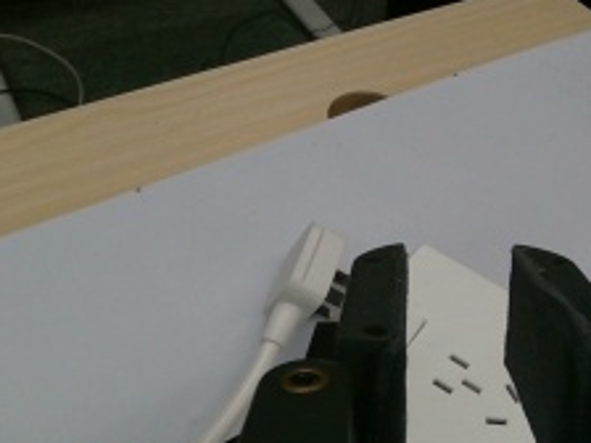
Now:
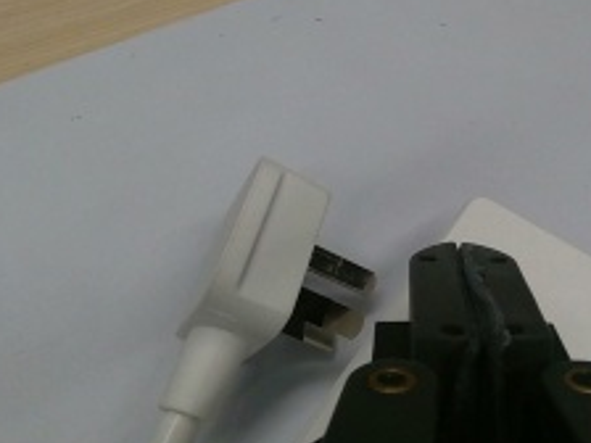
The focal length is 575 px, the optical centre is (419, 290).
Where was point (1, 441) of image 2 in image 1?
[172, 364]
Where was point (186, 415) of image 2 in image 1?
[276, 343]
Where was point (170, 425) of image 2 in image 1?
[266, 350]
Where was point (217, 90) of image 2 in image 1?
[280, 186]
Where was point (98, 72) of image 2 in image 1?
[213, 175]
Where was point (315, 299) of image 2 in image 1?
[336, 294]
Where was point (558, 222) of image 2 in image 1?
[474, 263]
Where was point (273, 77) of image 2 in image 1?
[312, 178]
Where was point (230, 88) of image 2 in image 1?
[287, 184]
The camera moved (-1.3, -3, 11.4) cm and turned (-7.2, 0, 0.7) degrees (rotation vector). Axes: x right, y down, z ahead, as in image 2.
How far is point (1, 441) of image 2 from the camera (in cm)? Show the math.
In image 1: (172, 364)
Lens distortion: small
Without the rotation = (172, 364) rotated by (7.2, 0, -0.7) degrees = (175, 294)
Disparity in x = 175 − 1 = 174 px
Pixels from centre = 175 − 419 = -244 px
Depth = (focal length × move right − pixels from centre × move ahead) / disparity = (575 × (-1.3) − (-244) × 11.4) / 174 = (-747.5 − (-2781.6)) / 174 = 2034.1 / 174 = 11.7 cm
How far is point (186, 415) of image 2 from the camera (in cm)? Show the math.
In image 1: (276, 343)
Lens distortion: small
Without the rotation = (276, 343) rotated by (7.2, 0, -0.7) degrees = (277, 272)
Disparity in y = 272 − 415 = -143 px
Pixels from centre = 272 − 290 = -18 px
Depth = (focal length × move down − pixels from centre × move ahead) / disparity = (575 × (-3) − (-18) × 11.4) / (-143) = (-1725 − (-205.2)) / (-143) = -1519.8 / (-143) = 10.6 cm
